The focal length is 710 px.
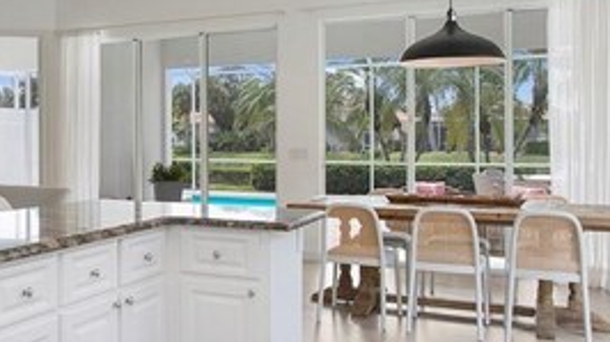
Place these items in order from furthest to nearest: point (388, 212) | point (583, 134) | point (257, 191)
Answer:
point (257, 191) > point (583, 134) > point (388, 212)

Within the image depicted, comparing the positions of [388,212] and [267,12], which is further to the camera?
[267,12]

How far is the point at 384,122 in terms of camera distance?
7.10m

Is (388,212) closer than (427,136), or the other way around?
(388,212)

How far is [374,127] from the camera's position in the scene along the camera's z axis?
7113 mm

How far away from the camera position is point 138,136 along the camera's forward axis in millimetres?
7927

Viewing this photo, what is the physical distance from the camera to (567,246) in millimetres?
4546

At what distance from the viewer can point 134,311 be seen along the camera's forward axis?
8.87ft

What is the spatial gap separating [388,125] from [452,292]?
5.92ft

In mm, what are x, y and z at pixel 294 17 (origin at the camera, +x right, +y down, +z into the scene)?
(-123, -1456, 6765)

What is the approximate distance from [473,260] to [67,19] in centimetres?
493

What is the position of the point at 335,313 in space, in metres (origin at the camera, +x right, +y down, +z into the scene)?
(0.17, 0.97, 5.11)

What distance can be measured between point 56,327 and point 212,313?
0.79 metres

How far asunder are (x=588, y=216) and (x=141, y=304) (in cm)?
292

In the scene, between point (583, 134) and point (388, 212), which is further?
point (583, 134)

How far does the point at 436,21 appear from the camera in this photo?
7015mm

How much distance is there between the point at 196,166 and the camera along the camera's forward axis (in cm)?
770

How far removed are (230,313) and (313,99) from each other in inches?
161

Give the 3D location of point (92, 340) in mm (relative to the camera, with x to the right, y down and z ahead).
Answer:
(-754, 607, 2450)

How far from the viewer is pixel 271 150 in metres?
7.42

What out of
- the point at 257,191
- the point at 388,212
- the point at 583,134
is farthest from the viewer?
the point at 257,191

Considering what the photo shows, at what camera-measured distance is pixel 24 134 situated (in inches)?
323

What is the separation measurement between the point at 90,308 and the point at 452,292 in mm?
4009
